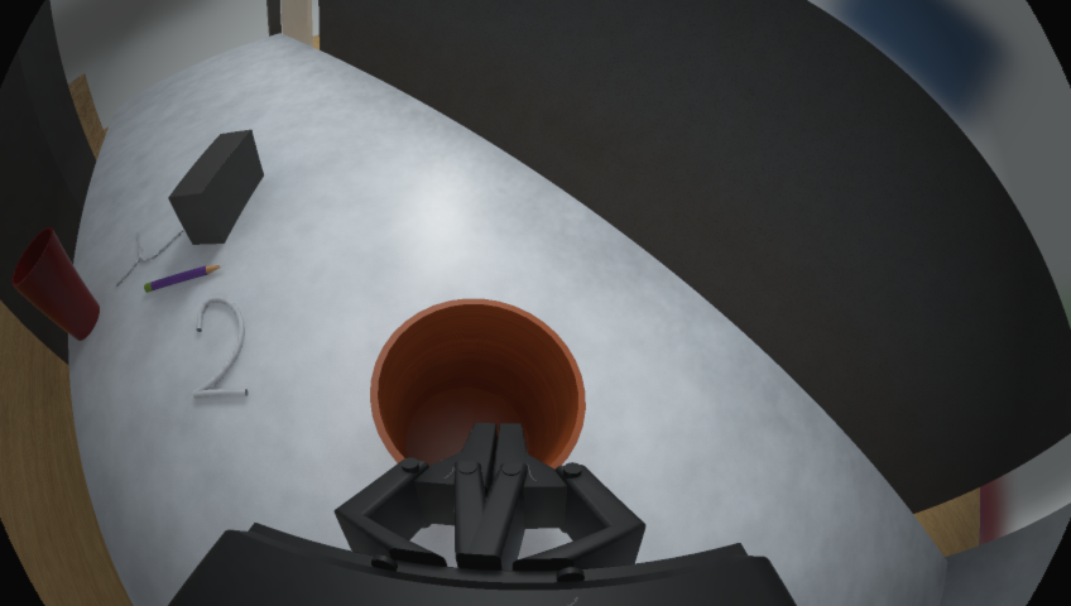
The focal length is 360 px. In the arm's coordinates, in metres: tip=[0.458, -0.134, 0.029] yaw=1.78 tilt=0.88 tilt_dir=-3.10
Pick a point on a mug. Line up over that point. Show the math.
Mug: pixel (475, 381)
Spot straight below the gripper: (477, 482)
Gap right in the image ≈ -0.006 m
Gap up in the image ≈ 0.060 m
Image right, in the arm's axes = (cos(yaw), sin(yaw)) = (cos(1.78), sin(1.78)) = (-0.208, 0.978)
Image up, in the arm's axes = (-sin(yaw), cos(yaw)) = (-0.978, -0.208)
Move = gap right × image right + gap up × image up = -0.006 × (-0.208, 0.978) + 0.060 × (-0.978, -0.208) = (-0.057, -0.018) m
Target = tip + move = (0.458, -0.134) + (-0.057, -0.018) = (0.401, -0.152) m
Distance to move = √((-0.057)² + (-0.018)²) = 0.060 m
Lined up already (within 0.02 m)? 0.060 ≥ 0.02, so no
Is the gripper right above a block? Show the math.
Block: pixel (217, 187)
Spot straight below the gripper: (477, 482)
Gap right in the image ≈ -0.264 m
Gap up in the image ≈ 0.186 m
Image right, in the arm's axes = (cos(yaw), sin(yaw)) = (cos(1.78), sin(1.78)) = (-0.208, 0.978)
Image up, in the arm's axes = (-sin(yaw), cos(yaw)) = (-0.978, -0.208)
Move = gap right × image right + gap up × image up = -0.264 × (-0.208, 0.978) + 0.186 × (-0.978, -0.208) = (-0.127, -0.297) m
Target = tip + move = (0.458, -0.134) + (-0.127, -0.297) = (0.331, -0.431) m
Distance to move = √((-0.127)² + (-0.297)²) = 0.323 m
Lined up (within 0.02 m)? 0.323 ≥ 0.02, so no
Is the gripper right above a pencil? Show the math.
Pencil: pixel (181, 278)
Spot straight below the gripper: (477, 482)
Gap right in the image ≈ -0.285 m
Gap up in the image ≈ 0.113 m
Image right, in the arm's axes = (cos(yaw), sin(yaw)) = (cos(1.78), sin(1.78)) = (-0.208, 0.978)
Image up, in the arm's axes = (-sin(yaw), cos(yaw)) = (-0.978, -0.208)
Move = gap right × image right + gap up × image up = -0.285 × (-0.208, 0.978) + 0.113 × (-0.978, -0.208) = (-0.051, -0.302) m
Target = tip + move = (0.458, -0.134) + (-0.051, -0.302) = (0.407, -0.436) m
Distance to move = √((-0.051)² + (-0.302)²) = 0.306 m
Lined up (within 0.02 m)? 0.306 ≥ 0.02, so no
